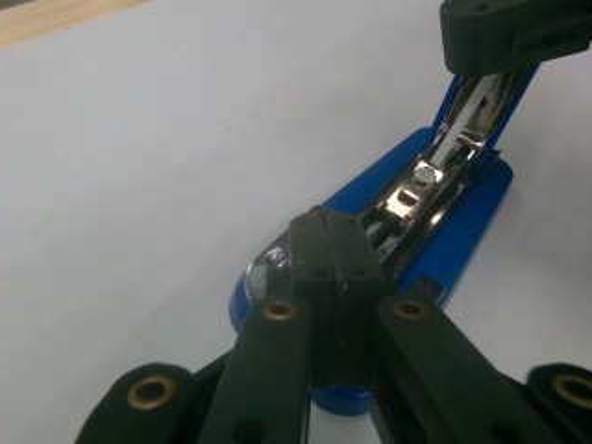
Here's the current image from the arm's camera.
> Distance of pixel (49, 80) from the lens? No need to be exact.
~8 in
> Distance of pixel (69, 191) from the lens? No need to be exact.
~6 in
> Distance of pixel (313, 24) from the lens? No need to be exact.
~11 in
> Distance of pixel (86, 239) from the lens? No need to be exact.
~6 in
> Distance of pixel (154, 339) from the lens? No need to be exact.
~5 in
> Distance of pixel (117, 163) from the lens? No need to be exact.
~7 in
